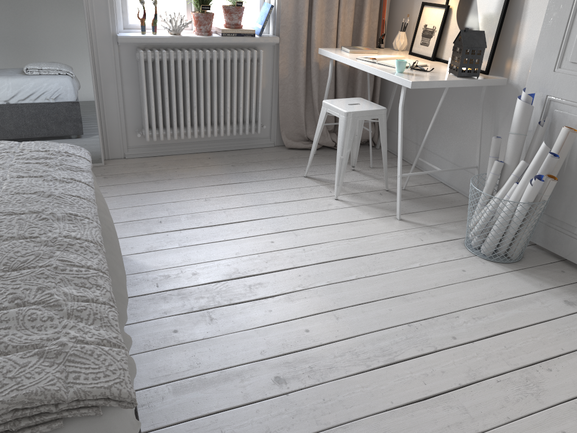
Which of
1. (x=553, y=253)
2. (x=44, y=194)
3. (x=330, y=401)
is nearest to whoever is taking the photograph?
(x=44, y=194)

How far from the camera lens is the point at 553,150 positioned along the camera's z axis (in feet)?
7.75

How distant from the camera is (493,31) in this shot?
278 cm

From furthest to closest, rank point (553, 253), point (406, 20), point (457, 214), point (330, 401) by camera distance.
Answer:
point (406, 20) → point (457, 214) → point (553, 253) → point (330, 401)

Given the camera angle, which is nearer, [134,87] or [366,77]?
[134,87]

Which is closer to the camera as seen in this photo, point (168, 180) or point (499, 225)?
point (499, 225)

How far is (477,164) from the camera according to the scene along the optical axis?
3010mm

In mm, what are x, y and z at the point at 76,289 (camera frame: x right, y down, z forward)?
(-480, 169, 1133)

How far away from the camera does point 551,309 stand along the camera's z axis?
7.09 ft

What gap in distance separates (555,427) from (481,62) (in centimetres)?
186

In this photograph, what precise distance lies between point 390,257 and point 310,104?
5.60ft

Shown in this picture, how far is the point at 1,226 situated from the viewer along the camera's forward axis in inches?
51.4

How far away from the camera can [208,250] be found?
8.01ft

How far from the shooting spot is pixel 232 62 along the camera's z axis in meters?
3.44

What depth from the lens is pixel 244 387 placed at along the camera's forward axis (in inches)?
65.7

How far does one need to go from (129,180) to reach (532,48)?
2438 millimetres

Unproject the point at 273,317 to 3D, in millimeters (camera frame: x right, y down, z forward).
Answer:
(-62, 412, 2010)

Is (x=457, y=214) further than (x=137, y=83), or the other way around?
(x=137, y=83)

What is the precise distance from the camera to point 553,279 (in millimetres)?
2385

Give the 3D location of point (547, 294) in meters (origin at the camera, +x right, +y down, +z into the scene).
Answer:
(1.18, 0.36, 2.27)

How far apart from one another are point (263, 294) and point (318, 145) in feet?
6.50

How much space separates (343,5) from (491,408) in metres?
2.83

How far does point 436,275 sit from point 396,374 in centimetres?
73
